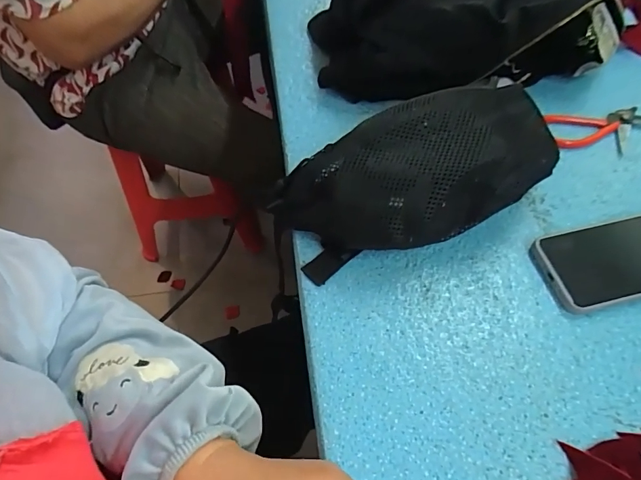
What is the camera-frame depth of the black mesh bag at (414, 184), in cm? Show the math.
Opposite edges: (281, 226), (533, 100)
Physical size parallel to the image plane ≈ 25.1 cm
Size in pixels = sqrt((533 - 281)^2 + (226 - 100)^2) = 282 px
Focal length ≈ 410 px
Depth = focal length * physical size / size in pixels = 410 * 25.1 / 282 = 36.5 cm
